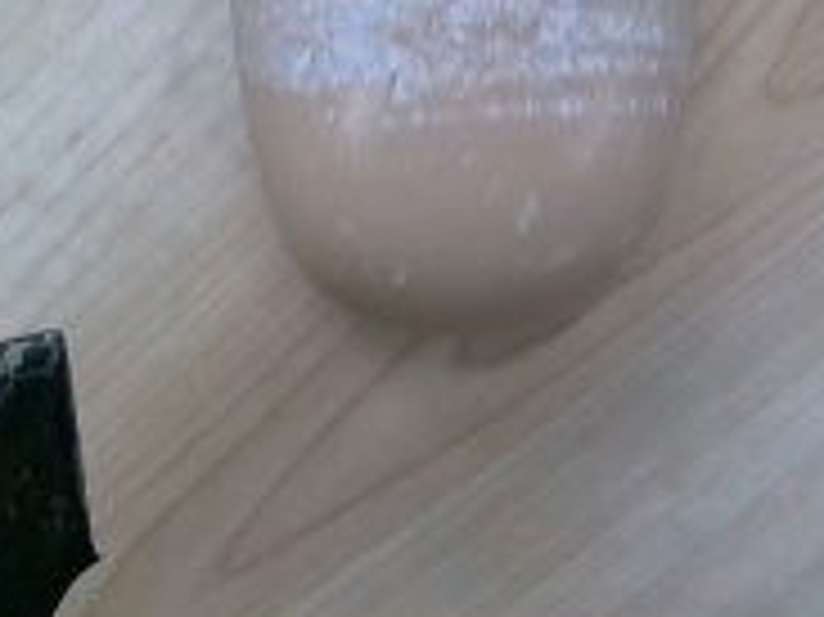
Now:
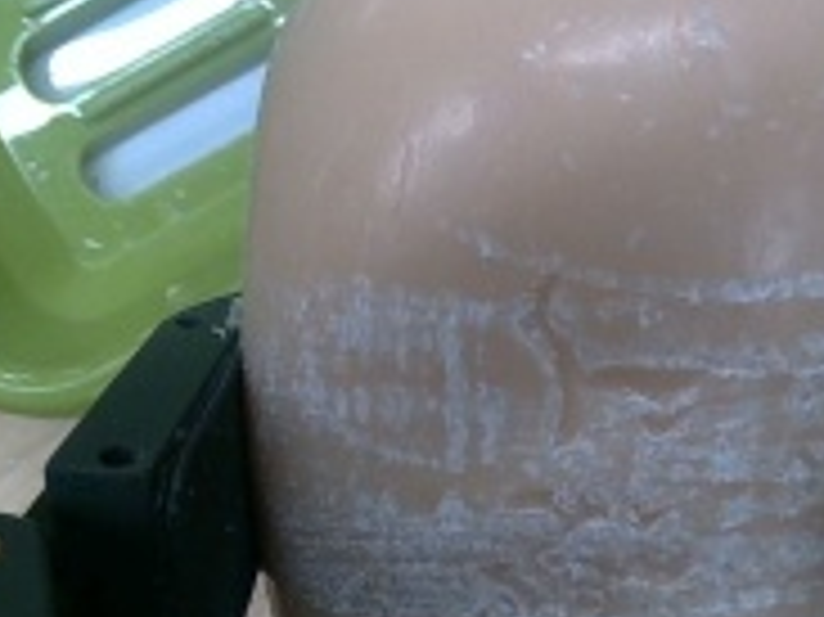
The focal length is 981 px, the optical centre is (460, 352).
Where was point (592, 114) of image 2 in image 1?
out of view
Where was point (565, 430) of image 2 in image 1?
moved
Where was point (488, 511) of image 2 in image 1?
moved
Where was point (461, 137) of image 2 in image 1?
out of view
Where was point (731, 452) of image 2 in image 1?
moved
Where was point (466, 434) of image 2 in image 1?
moved
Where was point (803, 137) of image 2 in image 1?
out of view
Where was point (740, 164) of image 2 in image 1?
out of view
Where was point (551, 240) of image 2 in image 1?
out of view
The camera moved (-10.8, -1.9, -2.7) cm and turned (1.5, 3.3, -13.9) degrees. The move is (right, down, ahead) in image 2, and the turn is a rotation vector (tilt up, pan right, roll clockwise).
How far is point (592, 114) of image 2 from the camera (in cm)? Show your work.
In image 1: out of view, so can't triangulate
Estimated depth ≈ 6.2 cm
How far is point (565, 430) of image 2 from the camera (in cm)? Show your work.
In image 1: it moved, so can't triangulate
Estimated depth ≈ 6.6 cm
